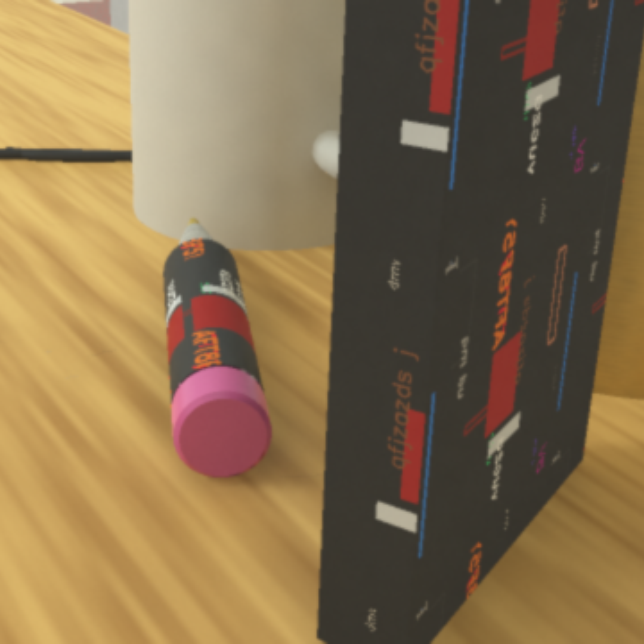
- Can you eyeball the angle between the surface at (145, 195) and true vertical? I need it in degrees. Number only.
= 0
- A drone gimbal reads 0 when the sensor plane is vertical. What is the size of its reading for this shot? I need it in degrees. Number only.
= 24
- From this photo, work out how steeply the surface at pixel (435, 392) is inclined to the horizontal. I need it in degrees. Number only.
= 90
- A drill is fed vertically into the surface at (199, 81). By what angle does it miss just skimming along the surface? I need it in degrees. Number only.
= 0
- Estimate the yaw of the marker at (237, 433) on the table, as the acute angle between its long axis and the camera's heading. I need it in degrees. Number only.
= 9
